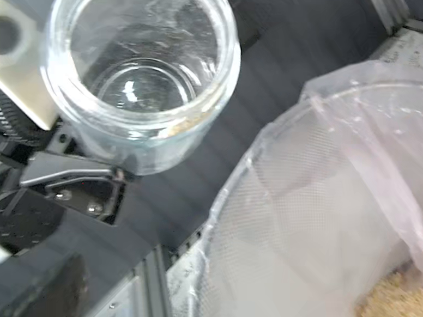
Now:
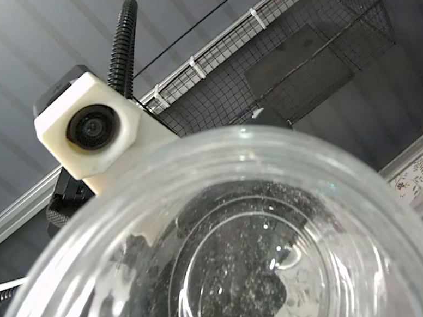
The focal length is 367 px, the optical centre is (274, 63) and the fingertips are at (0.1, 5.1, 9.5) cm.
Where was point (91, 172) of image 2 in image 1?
[6, 65]
